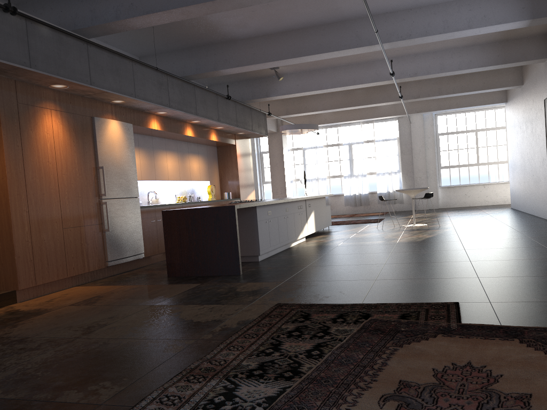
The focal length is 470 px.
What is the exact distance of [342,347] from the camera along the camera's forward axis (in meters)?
3.08

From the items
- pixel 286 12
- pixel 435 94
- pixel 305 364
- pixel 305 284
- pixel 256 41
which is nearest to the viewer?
pixel 305 364

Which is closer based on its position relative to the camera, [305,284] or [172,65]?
[305,284]

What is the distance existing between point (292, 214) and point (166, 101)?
3.21 meters

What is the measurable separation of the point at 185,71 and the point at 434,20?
181 inches

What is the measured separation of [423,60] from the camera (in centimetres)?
1061

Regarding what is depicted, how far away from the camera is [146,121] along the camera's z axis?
27.7 feet

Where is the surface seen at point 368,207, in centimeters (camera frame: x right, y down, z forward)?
(312, -33, 1963)

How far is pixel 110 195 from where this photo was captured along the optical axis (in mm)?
7305

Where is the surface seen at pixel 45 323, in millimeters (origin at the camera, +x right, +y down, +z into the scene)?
(-2382, 1040, 4535)

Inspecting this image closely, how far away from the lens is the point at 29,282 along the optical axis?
5830mm

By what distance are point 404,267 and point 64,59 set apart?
16.6ft

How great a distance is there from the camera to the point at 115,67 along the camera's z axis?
6916 millimetres

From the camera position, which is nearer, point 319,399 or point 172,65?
point 319,399

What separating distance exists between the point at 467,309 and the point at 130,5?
213 inches

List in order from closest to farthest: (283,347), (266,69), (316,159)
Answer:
(283,347) < (266,69) < (316,159)

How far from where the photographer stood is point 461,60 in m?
10.4

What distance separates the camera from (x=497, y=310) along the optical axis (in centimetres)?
378

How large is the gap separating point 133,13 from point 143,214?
3.40 metres

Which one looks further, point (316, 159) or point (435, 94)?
point (316, 159)

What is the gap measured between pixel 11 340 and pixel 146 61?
22.0 feet

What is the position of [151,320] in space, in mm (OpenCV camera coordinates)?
(-1303, 964, 4353)

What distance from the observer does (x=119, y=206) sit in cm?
748
